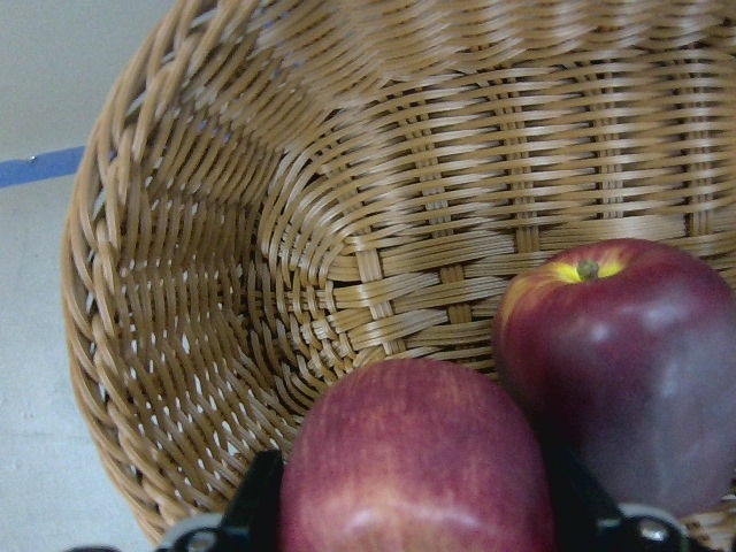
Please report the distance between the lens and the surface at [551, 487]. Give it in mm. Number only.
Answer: 138
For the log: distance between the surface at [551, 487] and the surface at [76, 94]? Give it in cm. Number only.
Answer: 21.2
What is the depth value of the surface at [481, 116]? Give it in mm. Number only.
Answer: 203
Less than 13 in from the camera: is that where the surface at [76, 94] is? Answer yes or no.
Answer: Yes.
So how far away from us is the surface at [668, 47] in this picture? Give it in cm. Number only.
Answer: 19.9
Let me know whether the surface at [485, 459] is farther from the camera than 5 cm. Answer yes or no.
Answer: Yes.
